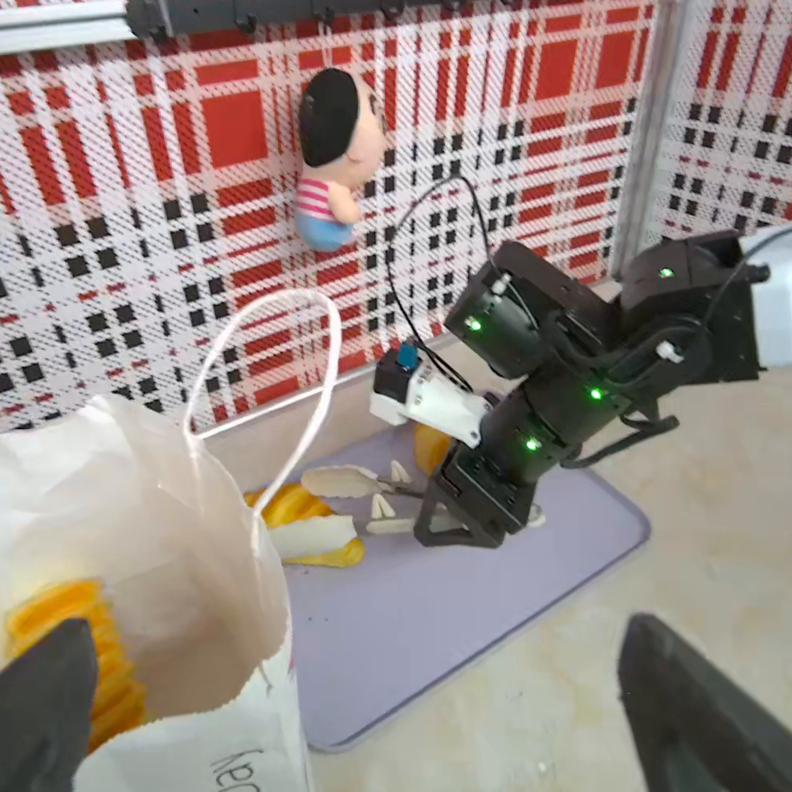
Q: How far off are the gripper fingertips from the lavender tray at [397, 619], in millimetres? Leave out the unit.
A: 427
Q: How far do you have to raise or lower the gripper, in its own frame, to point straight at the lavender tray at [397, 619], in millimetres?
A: 336 down
